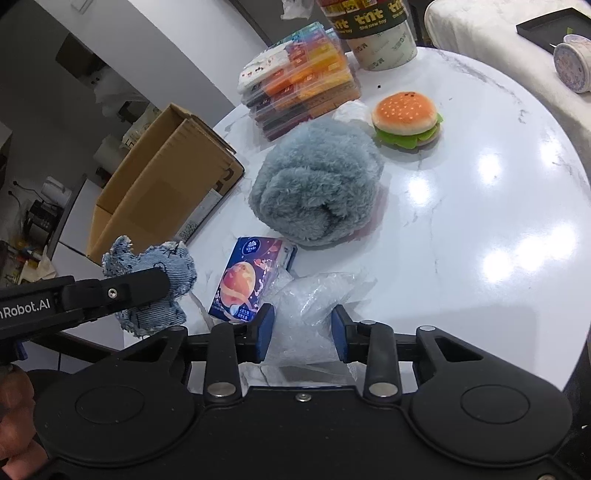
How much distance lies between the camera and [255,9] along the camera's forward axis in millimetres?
1210

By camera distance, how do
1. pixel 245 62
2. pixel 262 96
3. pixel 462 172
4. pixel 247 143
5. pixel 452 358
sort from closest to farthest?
pixel 452 358
pixel 462 172
pixel 262 96
pixel 247 143
pixel 245 62

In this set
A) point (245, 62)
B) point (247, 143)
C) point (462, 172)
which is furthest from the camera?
point (245, 62)

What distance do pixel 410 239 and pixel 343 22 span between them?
258 mm

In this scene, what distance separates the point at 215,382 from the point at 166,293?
0.338 feet

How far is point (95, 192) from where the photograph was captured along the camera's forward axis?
139.9 centimetres

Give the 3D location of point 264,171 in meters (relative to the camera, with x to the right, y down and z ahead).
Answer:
(-0.024, -0.044, 0.163)

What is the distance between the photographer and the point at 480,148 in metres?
0.17

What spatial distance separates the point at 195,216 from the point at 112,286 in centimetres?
19.7

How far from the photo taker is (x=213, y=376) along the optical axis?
61 mm

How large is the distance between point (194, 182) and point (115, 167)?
5.924 ft

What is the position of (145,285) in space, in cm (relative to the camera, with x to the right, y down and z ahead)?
(-8.6, 2.3, 13.2)

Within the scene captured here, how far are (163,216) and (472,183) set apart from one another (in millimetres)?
293

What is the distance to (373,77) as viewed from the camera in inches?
11.17

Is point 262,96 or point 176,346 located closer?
point 176,346

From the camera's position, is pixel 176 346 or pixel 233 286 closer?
pixel 176 346

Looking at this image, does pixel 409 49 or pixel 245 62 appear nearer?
pixel 409 49

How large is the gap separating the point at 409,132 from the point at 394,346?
6.59 inches

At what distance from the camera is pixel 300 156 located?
15.1 cm

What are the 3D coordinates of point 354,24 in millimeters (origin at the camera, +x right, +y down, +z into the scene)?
(58, -246, 232)

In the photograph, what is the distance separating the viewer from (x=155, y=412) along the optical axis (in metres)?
0.04

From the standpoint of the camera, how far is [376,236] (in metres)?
0.19

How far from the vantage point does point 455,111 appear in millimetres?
201
